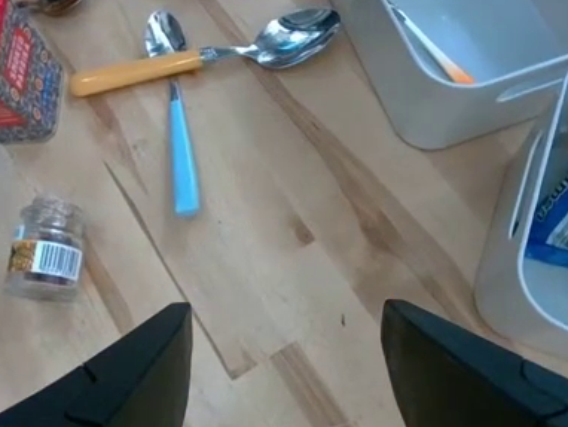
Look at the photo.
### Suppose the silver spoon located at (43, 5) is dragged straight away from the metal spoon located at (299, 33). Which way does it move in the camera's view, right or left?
Left

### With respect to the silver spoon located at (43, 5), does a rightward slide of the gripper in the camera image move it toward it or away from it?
Away from it

